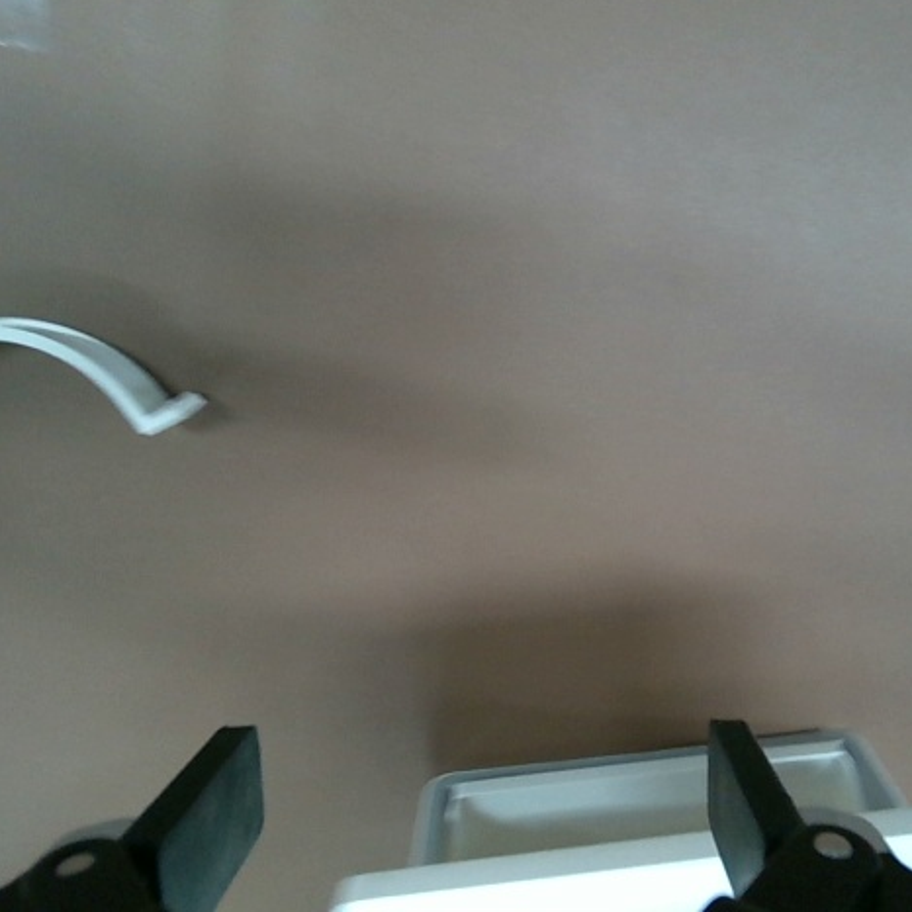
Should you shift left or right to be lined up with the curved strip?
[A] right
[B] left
B
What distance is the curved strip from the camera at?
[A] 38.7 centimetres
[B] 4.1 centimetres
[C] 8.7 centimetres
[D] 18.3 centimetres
A
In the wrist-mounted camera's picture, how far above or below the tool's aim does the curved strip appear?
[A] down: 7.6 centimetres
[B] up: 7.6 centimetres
B
